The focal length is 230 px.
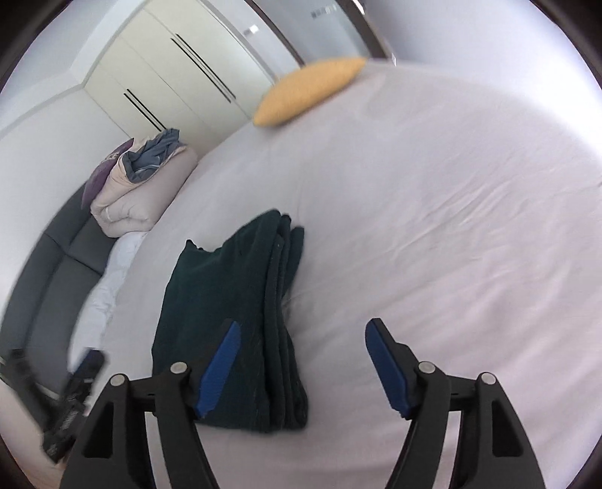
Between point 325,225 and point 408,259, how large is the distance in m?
0.114

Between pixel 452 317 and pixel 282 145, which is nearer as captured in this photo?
pixel 452 317

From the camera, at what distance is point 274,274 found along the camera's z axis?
22.1 centimetres

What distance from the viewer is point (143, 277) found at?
652 millimetres

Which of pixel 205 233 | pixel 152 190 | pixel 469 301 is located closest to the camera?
pixel 469 301

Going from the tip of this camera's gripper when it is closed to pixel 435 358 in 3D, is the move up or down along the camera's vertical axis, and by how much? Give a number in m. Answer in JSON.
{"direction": "down", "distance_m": 0.033}

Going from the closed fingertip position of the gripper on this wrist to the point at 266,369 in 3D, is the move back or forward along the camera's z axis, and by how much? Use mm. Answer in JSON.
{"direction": "forward", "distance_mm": 36}

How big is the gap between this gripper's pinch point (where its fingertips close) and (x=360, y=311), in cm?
7.6

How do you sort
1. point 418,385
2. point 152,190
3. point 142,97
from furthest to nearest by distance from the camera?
point 142,97 > point 152,190 > point 418,385

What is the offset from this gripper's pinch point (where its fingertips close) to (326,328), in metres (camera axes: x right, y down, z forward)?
(0.019, 0.024, 0.067)

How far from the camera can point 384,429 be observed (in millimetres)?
122

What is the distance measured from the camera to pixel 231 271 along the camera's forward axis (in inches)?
10.02

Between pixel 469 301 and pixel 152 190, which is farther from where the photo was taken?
pixel 152 190

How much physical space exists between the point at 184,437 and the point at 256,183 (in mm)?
491

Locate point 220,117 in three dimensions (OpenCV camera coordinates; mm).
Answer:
(-800, -1370, 1841)

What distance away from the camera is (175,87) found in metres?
1.483

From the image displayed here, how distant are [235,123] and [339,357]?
2341mm

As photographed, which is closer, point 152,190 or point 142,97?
point 152,190

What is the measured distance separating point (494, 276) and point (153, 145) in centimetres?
152.3

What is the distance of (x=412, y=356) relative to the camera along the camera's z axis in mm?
81

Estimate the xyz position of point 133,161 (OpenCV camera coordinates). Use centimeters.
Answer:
(-90.7, -52.4, 90.9)

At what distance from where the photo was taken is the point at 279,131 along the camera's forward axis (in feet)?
2.148

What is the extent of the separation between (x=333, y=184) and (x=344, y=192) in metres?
0.032

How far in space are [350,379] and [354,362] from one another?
1.4 cm

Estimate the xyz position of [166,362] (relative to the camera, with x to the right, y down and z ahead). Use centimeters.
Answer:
(-17.1, 12.8, 23.2)

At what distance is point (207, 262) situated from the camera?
0.303 meters

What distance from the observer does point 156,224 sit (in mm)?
1008
